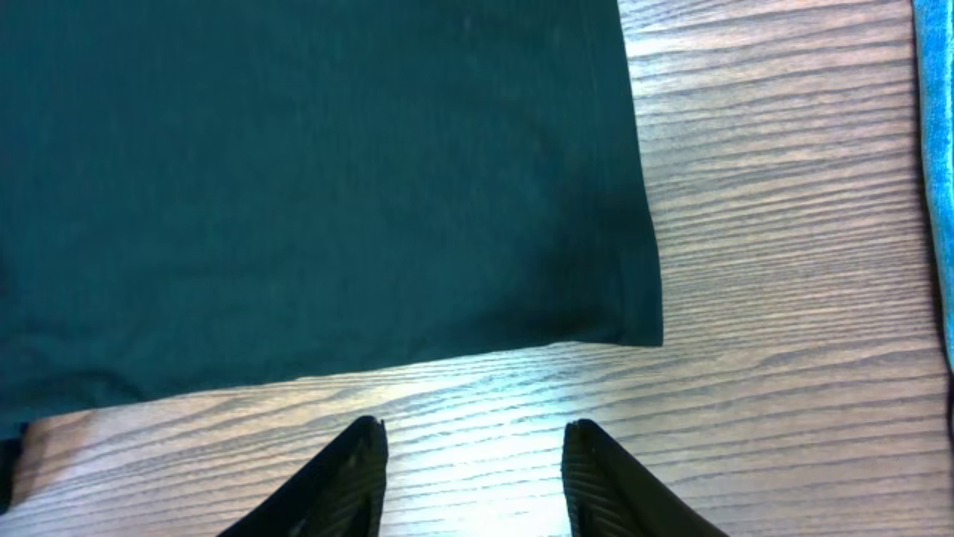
Left or right: which direction should I push the black fabric near (x=322, y=179) to widen its gap from the photo's centre line?
=> left
Would turning the camera left swing it away from or toward the cloth near (x=939, y=194)?
=> away from
